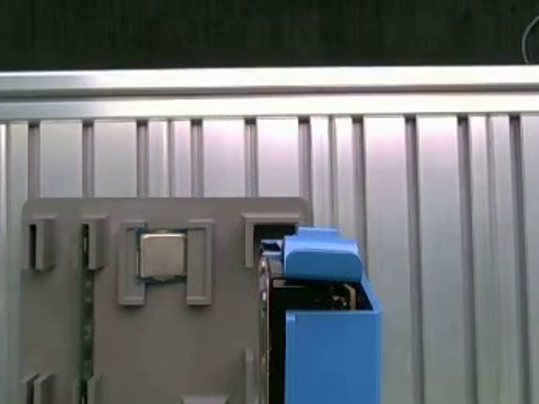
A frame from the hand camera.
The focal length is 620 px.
- Is the processor chip wider than what fits between fingers that open to 7 cm?
- no
- To place the processor chip at the grey fixture tray at column 166, row 345, would a person move it down or up in the picture?
- down
